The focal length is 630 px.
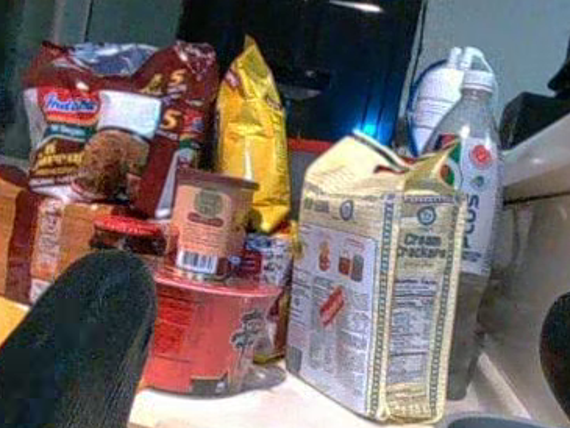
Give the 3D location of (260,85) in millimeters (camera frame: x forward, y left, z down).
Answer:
(609, 23, -121)

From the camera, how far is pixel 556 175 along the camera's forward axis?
41.8 centimetres

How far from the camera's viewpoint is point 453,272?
0.477 m

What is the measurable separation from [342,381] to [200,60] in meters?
0.328

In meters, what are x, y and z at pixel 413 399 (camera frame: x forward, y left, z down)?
(0.481, -0.101, 0.145)

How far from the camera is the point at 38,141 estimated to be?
0.634 meters

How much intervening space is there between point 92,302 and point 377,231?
0.386 m

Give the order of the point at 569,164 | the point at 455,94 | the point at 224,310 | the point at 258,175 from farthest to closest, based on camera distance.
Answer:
1. the point at 455,94
2. the point at 258,175
3. the point at 224,310
4. the point at 569,164

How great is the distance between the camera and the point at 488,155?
0.544 metres

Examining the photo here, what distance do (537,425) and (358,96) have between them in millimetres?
541

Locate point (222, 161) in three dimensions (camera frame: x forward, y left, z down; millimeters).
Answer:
(607, 58, -49)

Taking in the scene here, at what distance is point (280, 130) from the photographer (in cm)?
61.7

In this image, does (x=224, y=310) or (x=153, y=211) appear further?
(x=153, y=211)

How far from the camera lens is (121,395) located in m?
0.081

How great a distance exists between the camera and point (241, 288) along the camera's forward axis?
0.466 meters

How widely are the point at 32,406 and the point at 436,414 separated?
1.564 ft

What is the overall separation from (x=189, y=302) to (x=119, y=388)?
361 millimetres

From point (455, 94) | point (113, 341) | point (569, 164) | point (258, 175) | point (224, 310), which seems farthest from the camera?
point (455, 94)

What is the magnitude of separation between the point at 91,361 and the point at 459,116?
21.05 inches

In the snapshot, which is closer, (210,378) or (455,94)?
(210,378)

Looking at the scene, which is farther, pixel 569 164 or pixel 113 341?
pixel 569 164

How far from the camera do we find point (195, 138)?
606mm

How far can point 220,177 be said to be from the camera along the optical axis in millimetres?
476
